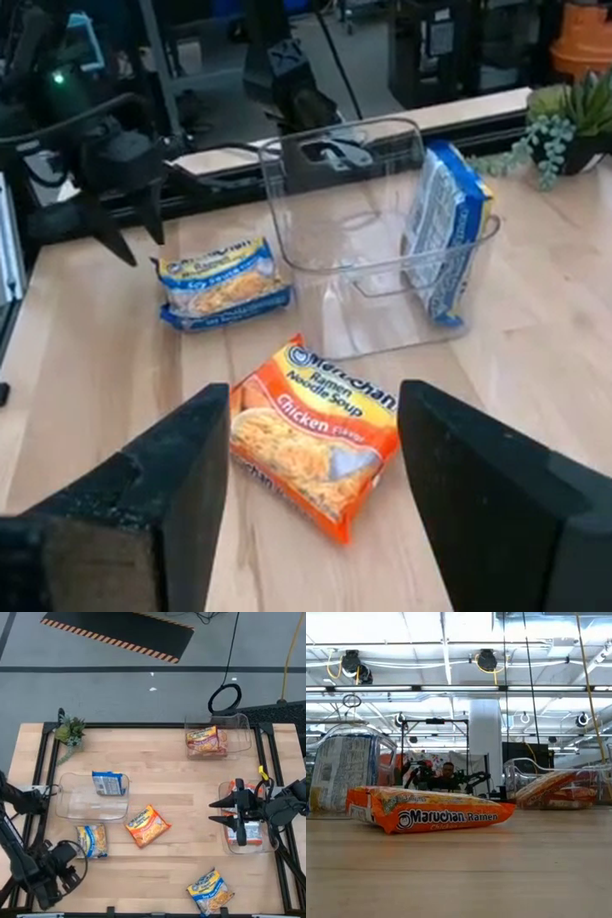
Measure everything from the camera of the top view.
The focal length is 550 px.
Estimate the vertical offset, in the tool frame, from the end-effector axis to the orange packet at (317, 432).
Approximately 16.1 cm down.
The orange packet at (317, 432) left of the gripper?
nope
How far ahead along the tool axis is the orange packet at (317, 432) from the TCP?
23.5 cm along the approach axis.
